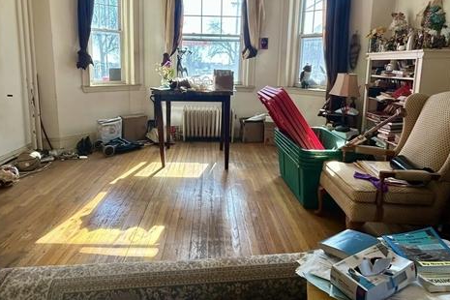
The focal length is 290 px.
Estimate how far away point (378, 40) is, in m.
3.304
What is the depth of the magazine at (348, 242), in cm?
111.7
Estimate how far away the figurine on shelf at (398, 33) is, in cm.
309.4
